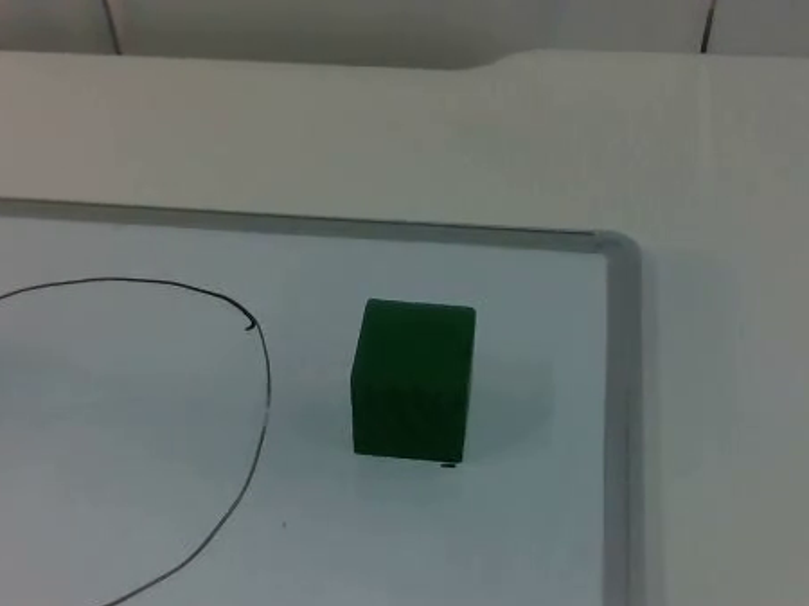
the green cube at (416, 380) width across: 2 in
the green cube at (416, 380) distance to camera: 18 in
